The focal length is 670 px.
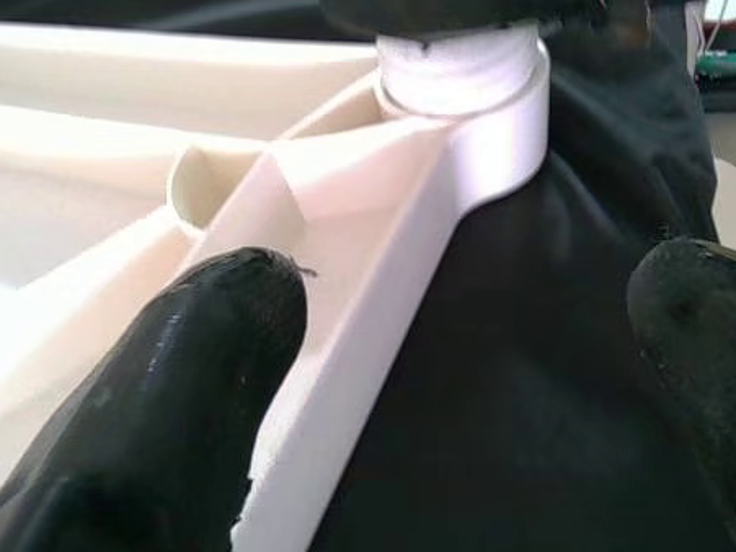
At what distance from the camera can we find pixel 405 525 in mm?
162

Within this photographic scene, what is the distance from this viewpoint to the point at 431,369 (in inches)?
7.31

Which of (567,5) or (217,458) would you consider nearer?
(217,458)

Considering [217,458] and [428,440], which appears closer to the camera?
[217,458]

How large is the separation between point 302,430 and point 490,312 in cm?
6.9

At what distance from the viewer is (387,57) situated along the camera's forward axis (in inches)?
7.59

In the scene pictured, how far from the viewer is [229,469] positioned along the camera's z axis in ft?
0.233

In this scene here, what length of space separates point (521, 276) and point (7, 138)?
21.0cm

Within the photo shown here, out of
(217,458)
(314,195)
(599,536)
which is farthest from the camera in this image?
(314,195)

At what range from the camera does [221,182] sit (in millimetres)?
219

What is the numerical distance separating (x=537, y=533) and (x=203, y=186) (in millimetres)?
140

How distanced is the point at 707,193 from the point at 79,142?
21.7cm

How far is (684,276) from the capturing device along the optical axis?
0.273 ft

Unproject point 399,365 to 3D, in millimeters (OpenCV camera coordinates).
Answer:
(9, 25, 191)

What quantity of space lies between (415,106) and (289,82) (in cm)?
7.3

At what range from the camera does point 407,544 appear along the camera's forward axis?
16.0cm

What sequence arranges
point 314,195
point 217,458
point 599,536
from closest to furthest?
point 217,458
point 599,536
point 314,195

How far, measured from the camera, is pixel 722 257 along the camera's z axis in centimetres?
8.0

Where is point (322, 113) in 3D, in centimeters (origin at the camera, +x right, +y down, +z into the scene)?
(-1.4, -5.1, 21.0)

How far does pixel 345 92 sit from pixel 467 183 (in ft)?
0.162

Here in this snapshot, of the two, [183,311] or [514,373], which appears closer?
[183,311]

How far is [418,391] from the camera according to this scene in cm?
18.2

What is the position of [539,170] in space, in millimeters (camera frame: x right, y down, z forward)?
(59, -37, 226)
